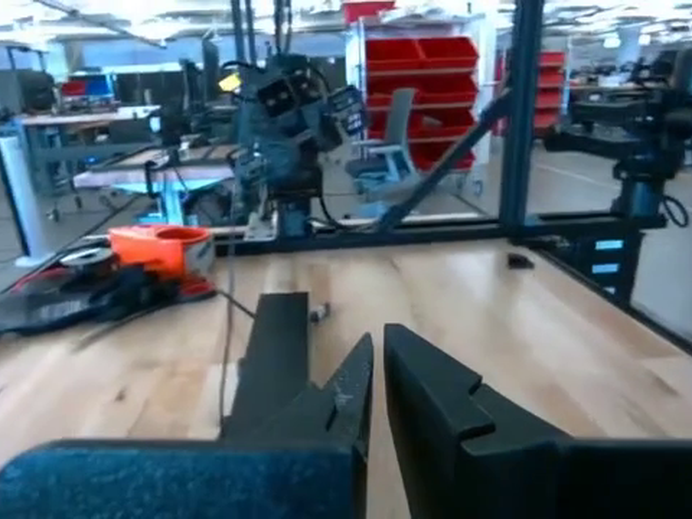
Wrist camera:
[request] Need the farther of the spot at column 22, row 257 and the spot at column 150, row 309 from the camera.
[reply] The spot at column 22, row 257.
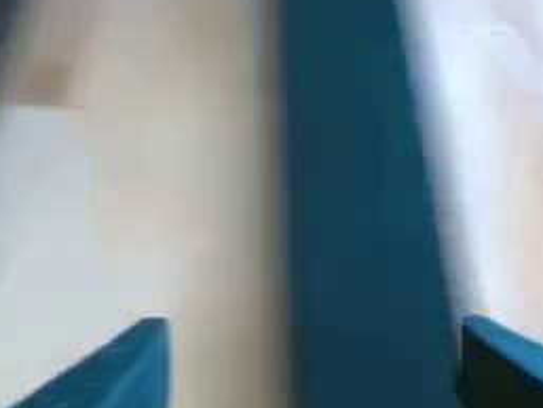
[request] Need the farther of the spot at column 148, row 258 and the spot at column 322, row 125 from the camera.
[reply] The spot at column 322, row 125.
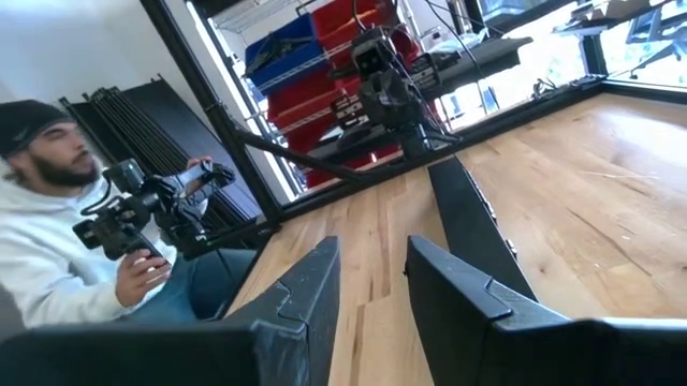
[request] Need the farther of the spot at column 587, row 171 and the spot at column 31, row 26 from the camera.
[reply] The spot at column 31, row 26.
